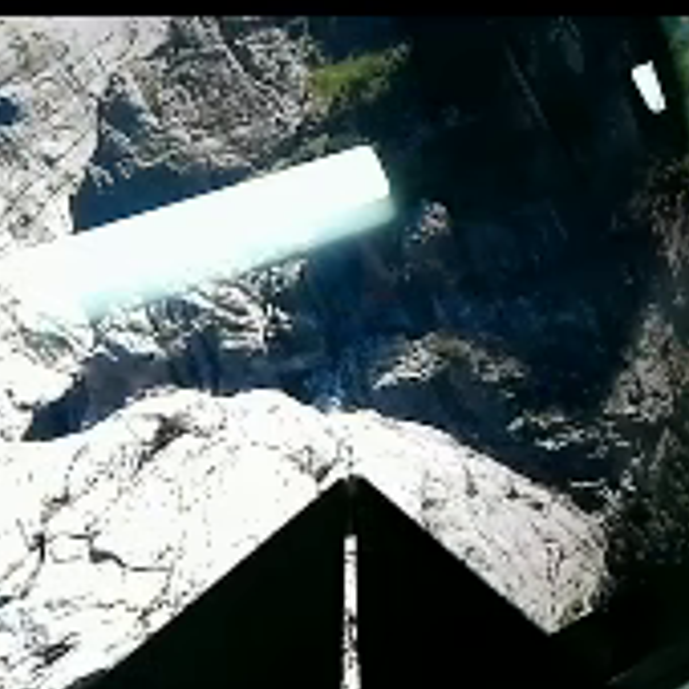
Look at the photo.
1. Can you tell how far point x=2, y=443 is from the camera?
around 476 mm
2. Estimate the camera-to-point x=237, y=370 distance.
around 522 mm
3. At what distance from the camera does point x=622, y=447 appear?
around 563 mm
